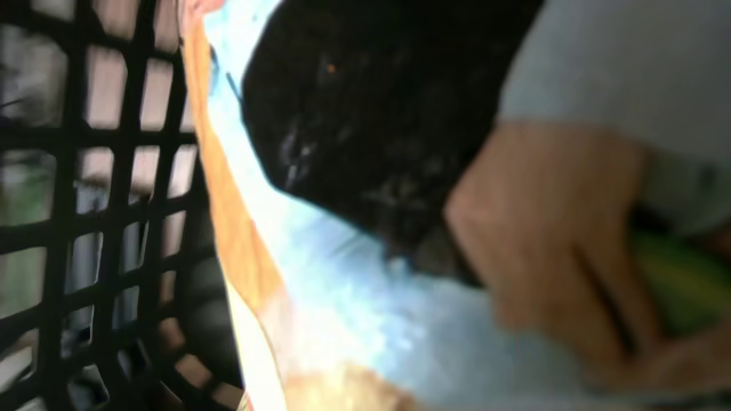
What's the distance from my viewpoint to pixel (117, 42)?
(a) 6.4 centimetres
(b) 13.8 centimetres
b
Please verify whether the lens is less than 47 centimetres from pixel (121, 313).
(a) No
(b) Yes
b
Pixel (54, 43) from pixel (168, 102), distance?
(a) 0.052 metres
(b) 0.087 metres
a
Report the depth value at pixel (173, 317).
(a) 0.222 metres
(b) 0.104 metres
a
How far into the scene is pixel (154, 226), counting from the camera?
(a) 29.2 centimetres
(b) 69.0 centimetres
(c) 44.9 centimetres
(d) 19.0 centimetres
d
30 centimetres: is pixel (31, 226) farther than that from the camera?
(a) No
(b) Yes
a
